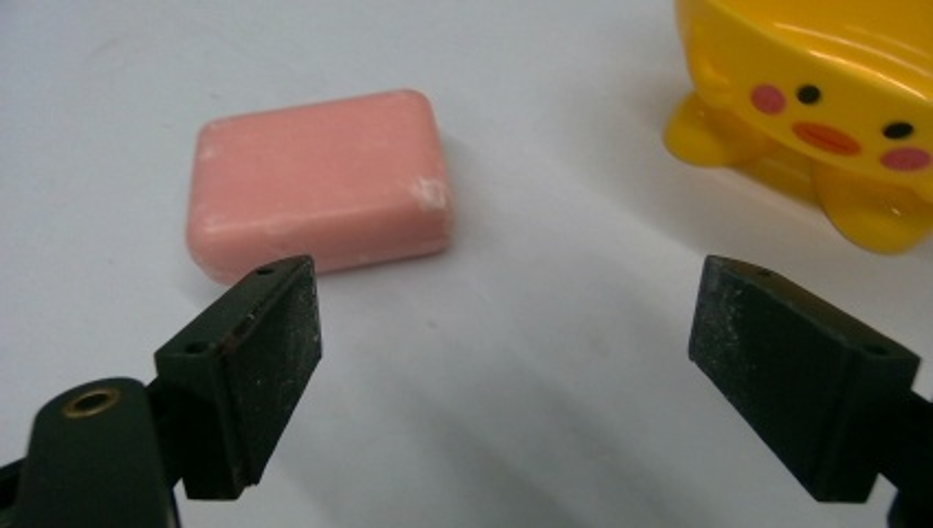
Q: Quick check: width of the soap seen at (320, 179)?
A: 0.074 metres
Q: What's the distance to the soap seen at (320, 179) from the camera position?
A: 0.139 metres
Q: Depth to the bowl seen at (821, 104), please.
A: 0.121 metres
